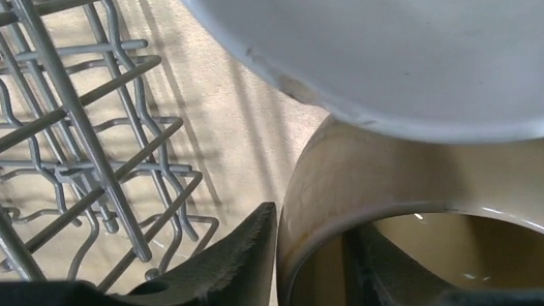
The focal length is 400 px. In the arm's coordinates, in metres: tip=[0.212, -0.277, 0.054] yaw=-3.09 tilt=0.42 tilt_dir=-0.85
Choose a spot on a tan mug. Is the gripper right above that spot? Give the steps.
Tan mug: pixel (410, 190)
Where the gripper would land: (338, 153)
Gap right in the image: about 0.036 m
Gap up in the image: about 0.044 m, ignoring height (the point only appears below the landing spot because of the viewpoint)
Image right, in the arm's axes = (cos(yaw), sin(yaw)) = (cos(-3.09), sin(-3.09)) = (-0.999, -0.052)
Image up, in the arm's axes = (-sin(yaw), cos(yaw)) = (0.052, -0.999)
Move = gap right * image right + gap up * image up = 0.036 * (-0.999, -0.052) + 0.044 * (0.052, -0.999) = (-0.034, -0.046) m
New position = tip + move = (0.212, -0.277) + (-0.034, -0.046) = (0.178, -0.323) m
Length of the move = sqrt((-0.034)^2 + (-0.046)^2) = 0.057 m
Lined up (within 0.02 m)? 0.057 >= 0.02, so no
